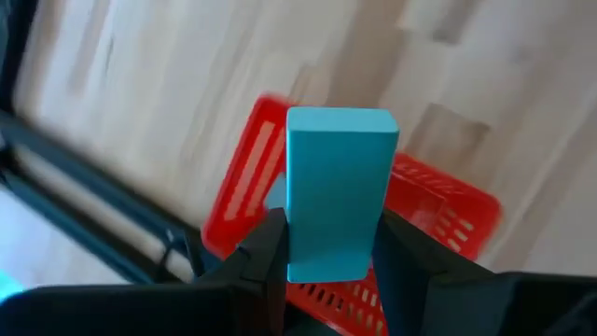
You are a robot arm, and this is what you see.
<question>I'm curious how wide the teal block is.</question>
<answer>1.1 in.</answer>
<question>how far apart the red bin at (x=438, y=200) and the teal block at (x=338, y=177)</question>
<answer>6.2 in.</answer>
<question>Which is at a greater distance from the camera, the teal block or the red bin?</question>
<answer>The red bin.</answer>
